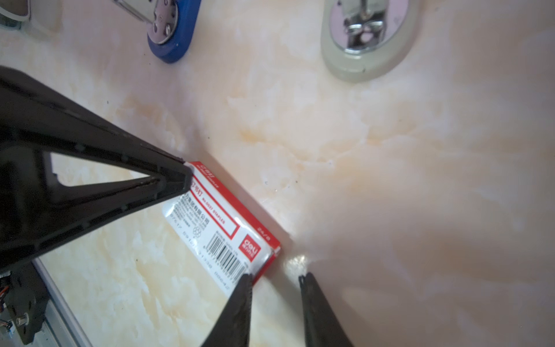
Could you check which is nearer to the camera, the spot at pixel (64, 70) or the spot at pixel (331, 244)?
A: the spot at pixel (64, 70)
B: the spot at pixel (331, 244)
B
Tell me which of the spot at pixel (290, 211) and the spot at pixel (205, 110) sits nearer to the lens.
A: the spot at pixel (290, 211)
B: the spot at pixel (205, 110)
A
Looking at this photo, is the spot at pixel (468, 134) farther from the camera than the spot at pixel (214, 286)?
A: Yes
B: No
B
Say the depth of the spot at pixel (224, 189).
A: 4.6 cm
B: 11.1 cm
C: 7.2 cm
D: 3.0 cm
B
